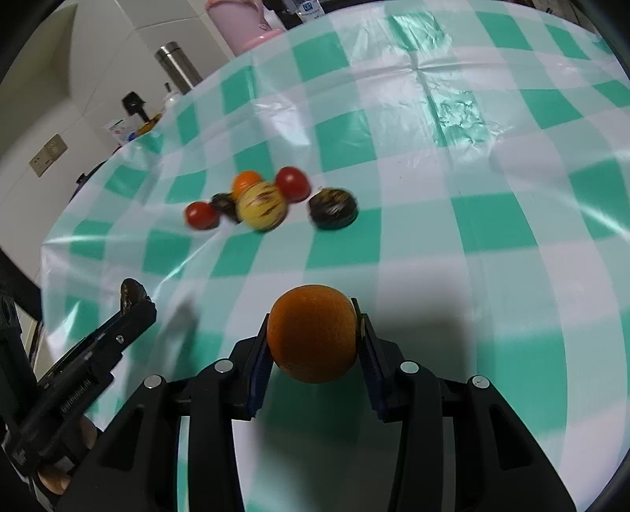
What distance is the surface at x=506, y=169 from the camera at? Give it in cm. Answer: approximately 14.5 centimetres
Of the two, the surface at x=441, y=103 and the surface at x=152, y=101, which is closest to the camera? Answer: the surface at x=441, y=103
Looking at this photo, what's the depth of the surface at x=291, y=60? Give it in cm. Answer: approximately 20.3 centimetres
distance from camera to the surface at x=349, y=231? Give it in cm. Answer: approximately 18.6 centimetres
